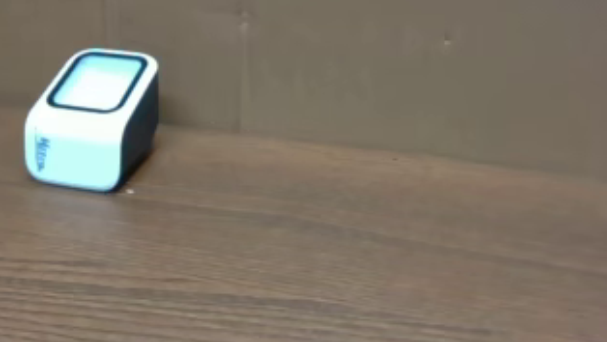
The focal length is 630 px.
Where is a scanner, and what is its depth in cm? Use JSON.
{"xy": [91, 120], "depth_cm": 51.8}
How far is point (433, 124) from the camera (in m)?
0.605
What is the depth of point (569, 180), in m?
0.580
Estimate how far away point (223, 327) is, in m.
0.383
